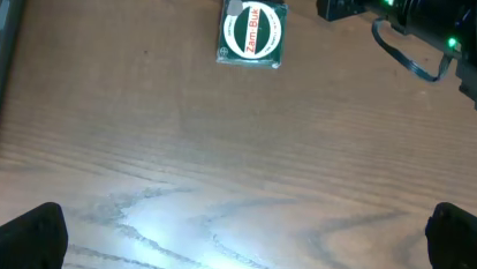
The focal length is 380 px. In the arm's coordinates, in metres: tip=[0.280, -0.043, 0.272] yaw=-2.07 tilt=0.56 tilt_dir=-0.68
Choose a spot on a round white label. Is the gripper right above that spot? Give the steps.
Round white label: at (252, 32)
Going straight down, the gripper lands at: (210, 153)
Offset right in the picture ≈ 0.037 m
Offset up in the picture ≈ 0.117 m
Picture right, in the arm's axes = (cos(yaw), sin(yaw)) = (cos(-2.07), sin(-2.07)) = (-0.479, -0.878)
Picture up, in the arm's axes = (-sin(yaw), cos(yaw)) = (0.878, -0.479)
Move = offset right × picture right + offset up × picture up = 0.037 × (-0.479, -0.878) + 0.117 × (0.878, -0.479) = (0.085, -0.089) m
Target = tip + move = (0.280, -0.043) + (0.085, -0.089) = (0.365, -0.132) m
Distance to move = √(0.085² + (-0.089)²) = 0.123 m
Lined up (within 0.02 m)? 0.123 ≥ 0.02, so no
